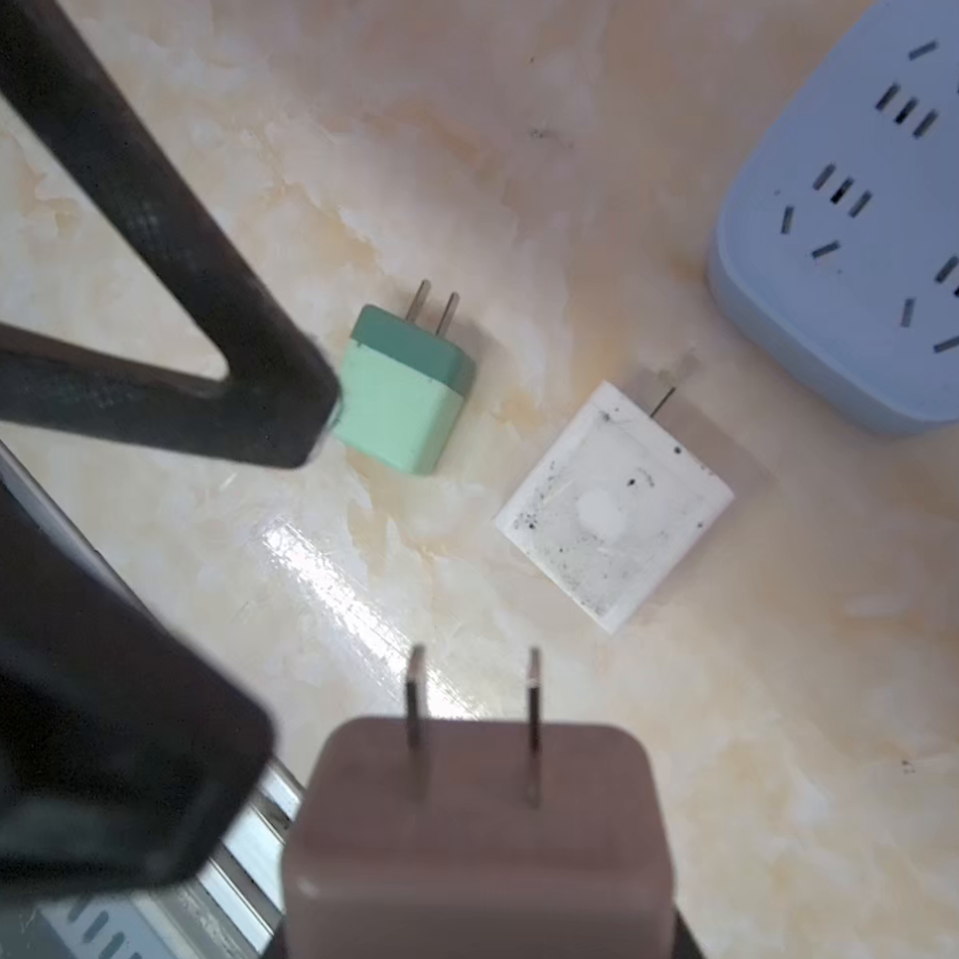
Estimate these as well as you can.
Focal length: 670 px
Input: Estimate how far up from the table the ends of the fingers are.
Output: around 6.0 in
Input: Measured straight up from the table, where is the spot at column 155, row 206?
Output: around 6.7 in
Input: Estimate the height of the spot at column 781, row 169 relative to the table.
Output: around 1.2 in
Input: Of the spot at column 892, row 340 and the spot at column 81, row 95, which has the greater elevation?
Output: the spot at column 81, row 95
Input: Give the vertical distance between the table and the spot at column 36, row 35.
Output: around 7.0 in
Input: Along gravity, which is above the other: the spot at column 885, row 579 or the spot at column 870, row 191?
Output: the spot at column 870, row 191
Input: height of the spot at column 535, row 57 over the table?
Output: around 0.0 in
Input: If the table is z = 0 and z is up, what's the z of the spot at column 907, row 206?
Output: around 1.2 in
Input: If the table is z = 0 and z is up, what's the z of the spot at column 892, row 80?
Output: around 1.2 in
